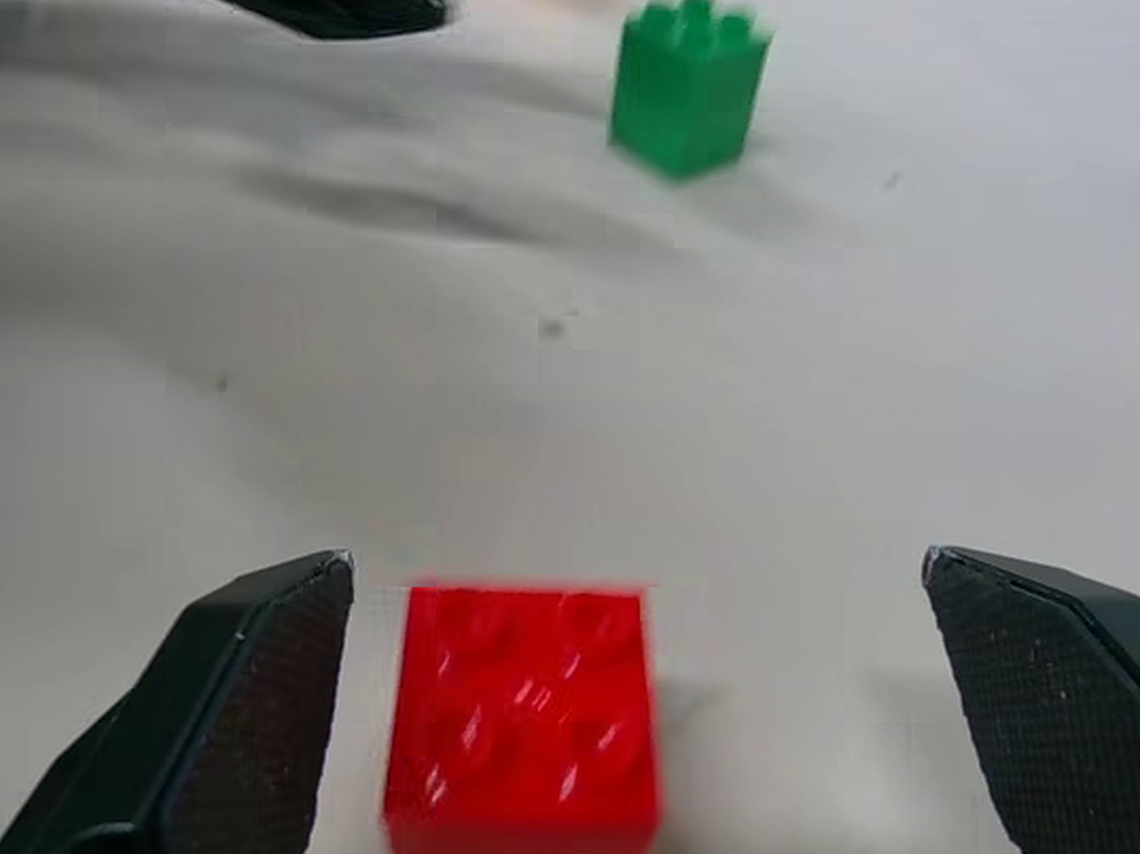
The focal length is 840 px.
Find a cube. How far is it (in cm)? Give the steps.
Location: (524, 706)
Endpoints: (390, 748), (660, 748)
Size in pixels = 660 − 390 = 270 px
Physical size ≈ 3.2 cm
Distance = focal length × physical size / size in pixels = 840 × 3.2 / 270 = 10.0 cm
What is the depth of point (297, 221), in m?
0.220
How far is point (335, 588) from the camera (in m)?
0.091
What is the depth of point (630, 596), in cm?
11.2
